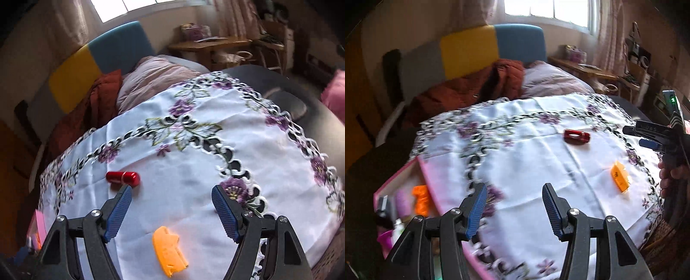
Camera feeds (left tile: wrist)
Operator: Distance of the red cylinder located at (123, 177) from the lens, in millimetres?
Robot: The depth is 214mm.
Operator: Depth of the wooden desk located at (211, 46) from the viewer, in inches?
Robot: The wooden desk located at (211, 46) sits about 22.2in away.
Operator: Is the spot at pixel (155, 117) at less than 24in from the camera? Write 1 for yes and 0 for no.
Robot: 1
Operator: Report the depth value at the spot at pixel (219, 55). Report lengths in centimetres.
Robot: About 69.2cm from the camera.
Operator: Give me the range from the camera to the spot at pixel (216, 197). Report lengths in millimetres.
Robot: It's about 102mm away.
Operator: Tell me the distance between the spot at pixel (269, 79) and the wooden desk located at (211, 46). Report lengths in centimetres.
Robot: It's about 46.7cm.
